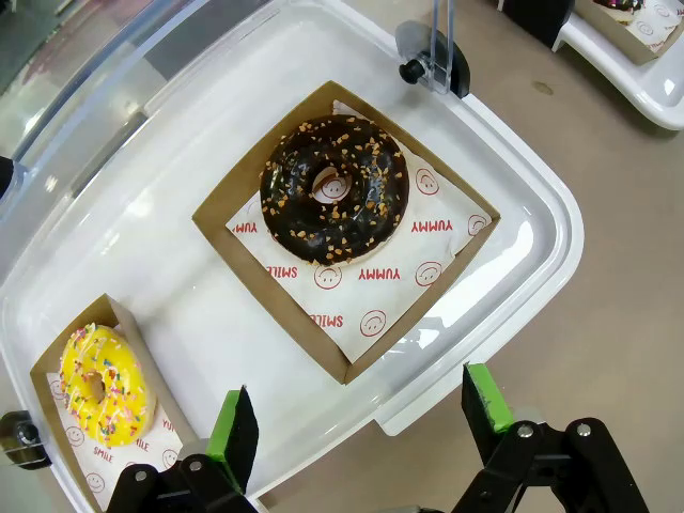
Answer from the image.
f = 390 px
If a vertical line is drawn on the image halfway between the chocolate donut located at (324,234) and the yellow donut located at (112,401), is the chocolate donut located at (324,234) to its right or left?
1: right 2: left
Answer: 1
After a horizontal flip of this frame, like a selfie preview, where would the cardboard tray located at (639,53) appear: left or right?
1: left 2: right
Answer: 1
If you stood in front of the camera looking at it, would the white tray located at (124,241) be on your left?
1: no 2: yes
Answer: 1
